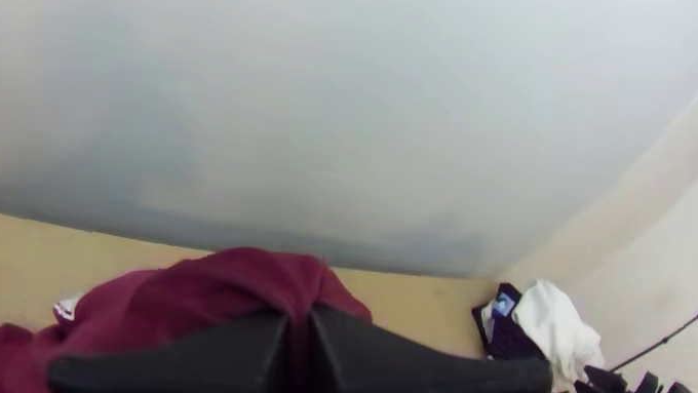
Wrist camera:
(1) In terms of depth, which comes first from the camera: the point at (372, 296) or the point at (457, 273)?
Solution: The point at (372, 296).
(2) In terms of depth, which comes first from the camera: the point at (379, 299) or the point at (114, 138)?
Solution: The point at (114, 138).
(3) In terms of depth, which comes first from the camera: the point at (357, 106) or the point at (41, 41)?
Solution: The point at (41, 41).
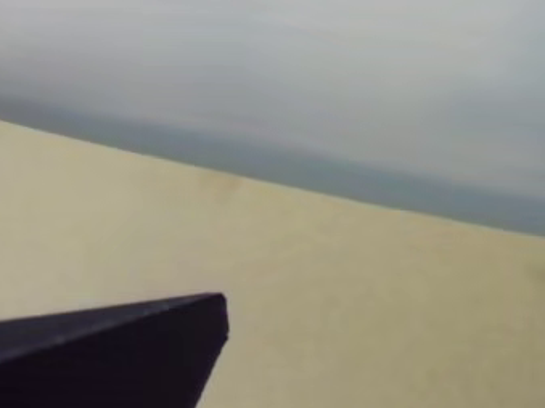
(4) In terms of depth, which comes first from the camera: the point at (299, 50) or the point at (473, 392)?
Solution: The point at (473, 392).
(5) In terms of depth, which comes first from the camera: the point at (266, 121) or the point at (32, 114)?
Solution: The point at (266, 121).
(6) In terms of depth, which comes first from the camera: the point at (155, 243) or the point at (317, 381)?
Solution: The point at (317, 381).
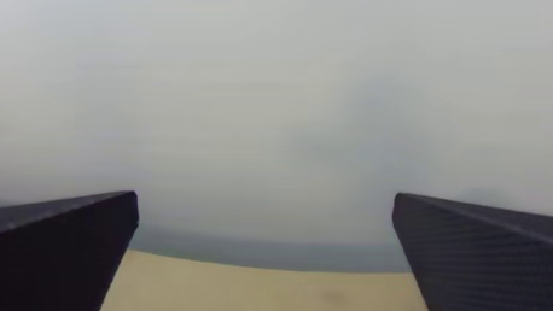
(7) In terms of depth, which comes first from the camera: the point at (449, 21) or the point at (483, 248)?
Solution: The point at (483, 248).
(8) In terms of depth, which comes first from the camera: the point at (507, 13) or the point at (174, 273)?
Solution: The point at (507, 13).
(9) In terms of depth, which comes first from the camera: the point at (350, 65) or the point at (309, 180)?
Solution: The point at (350, 65).
